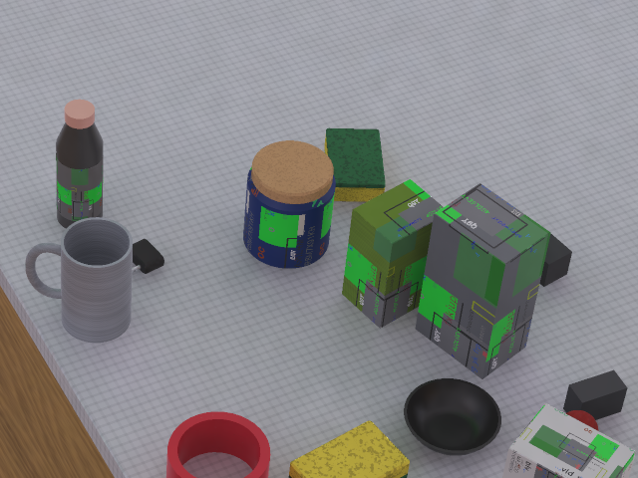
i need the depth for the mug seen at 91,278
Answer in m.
2.01 meters

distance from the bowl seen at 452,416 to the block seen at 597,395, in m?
0.14 meters

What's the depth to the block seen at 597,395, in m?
2.03 meters

